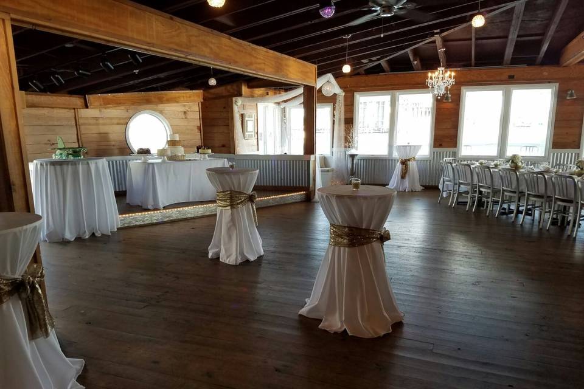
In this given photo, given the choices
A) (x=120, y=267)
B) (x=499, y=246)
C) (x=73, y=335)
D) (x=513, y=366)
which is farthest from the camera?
(x=499, y=246)

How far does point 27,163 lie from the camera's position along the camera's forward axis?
243 centimetres

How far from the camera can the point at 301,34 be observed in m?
5.46

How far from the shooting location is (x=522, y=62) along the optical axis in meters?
8.93

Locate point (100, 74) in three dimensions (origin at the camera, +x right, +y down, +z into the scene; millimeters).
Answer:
(-3627, -2271, 6555)

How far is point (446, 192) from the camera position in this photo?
8344mm

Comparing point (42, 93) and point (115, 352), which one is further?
point (42, 93)

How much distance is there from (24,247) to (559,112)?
1080 centimetres

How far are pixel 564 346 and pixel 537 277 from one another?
1.30 m

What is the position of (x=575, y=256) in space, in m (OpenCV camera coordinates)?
(3.29, 0.72, 4.02)

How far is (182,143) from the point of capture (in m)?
8.48

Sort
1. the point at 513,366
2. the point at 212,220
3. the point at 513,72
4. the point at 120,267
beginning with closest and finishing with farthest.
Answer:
the point at 513,366, the point at 120,267, the point at 212,220, the point at 513,72

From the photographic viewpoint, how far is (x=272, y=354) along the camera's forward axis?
2.21 meters

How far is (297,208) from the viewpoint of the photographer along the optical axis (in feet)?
22.2

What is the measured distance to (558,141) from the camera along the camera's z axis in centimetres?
870

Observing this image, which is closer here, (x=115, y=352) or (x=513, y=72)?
(x=115, y=352)

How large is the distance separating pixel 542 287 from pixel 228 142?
6.97m

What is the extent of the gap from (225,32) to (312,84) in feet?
8.68

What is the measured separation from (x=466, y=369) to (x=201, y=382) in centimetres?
154

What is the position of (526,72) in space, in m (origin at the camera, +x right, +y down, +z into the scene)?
(5.88, -3.06, 8.70)

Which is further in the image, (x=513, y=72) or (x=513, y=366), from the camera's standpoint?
(x=513, y=72)

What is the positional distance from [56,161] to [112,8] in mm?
2222

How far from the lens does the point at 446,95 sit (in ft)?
29.5
